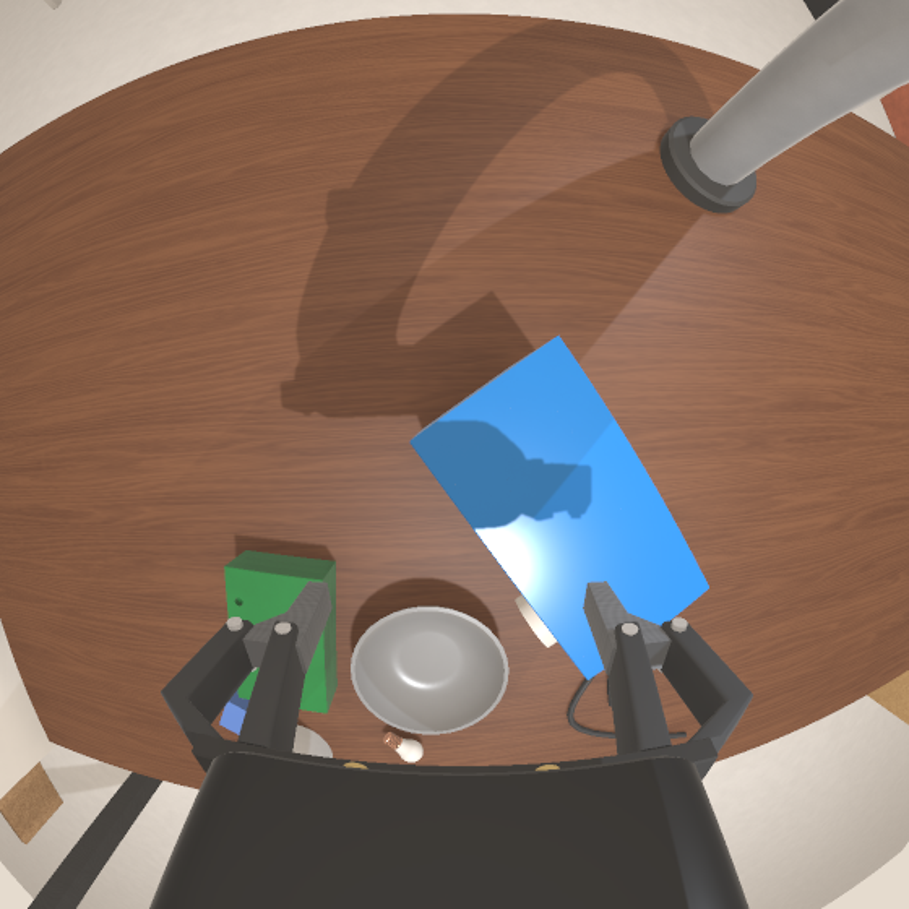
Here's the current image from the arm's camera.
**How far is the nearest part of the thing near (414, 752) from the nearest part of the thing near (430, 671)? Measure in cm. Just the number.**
3.0

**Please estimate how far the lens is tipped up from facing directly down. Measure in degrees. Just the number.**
6

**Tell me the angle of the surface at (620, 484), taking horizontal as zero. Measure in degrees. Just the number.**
0

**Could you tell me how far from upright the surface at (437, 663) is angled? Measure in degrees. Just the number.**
90

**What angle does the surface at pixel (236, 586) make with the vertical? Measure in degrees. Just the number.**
90

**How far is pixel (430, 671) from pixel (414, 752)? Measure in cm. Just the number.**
7.8

